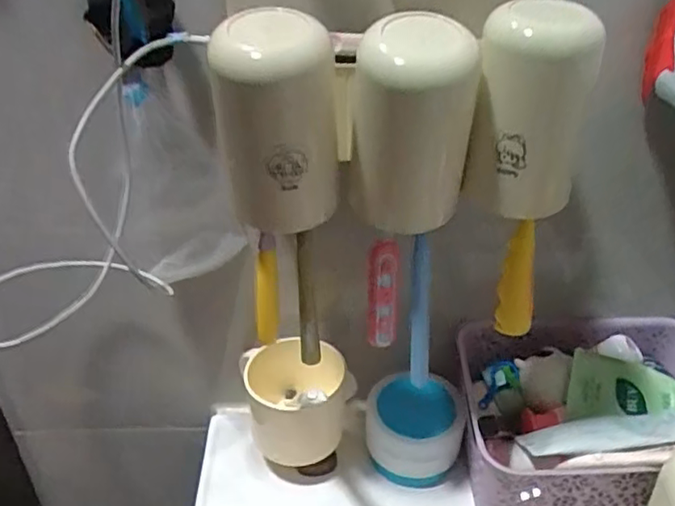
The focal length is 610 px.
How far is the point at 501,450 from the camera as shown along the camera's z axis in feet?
1.68

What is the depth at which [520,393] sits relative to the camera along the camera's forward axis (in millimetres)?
546

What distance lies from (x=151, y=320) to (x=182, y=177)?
0.15 m

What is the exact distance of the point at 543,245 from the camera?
2.202 ft

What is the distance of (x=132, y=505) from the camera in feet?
2.30

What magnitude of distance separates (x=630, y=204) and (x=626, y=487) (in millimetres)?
272

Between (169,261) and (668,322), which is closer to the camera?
(169,261)

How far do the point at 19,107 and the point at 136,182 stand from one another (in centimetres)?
9.5

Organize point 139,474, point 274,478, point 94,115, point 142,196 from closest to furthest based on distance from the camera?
point 94,115, point 142,196, point 274,478, point 139,474

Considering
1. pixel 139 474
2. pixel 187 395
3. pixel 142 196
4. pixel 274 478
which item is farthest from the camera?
pixel 139 474

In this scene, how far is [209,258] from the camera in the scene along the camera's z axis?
0.49m

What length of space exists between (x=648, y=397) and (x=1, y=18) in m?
0.58

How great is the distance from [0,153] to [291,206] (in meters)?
0.27

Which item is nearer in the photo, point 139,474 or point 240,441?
point 240,441

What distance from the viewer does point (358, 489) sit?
1.781 feet

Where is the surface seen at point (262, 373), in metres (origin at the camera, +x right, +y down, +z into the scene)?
(-0.070, 0.112, 0.568)

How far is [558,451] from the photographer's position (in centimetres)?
46.5

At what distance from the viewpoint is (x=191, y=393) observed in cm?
60.4

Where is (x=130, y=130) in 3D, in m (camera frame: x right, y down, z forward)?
(-0.143, -0.084, 0.431)

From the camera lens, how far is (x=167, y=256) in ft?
1.58

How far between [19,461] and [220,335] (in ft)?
0.94

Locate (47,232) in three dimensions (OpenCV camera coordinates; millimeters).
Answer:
(-236, -17, 509)

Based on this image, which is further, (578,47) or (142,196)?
(142,196)
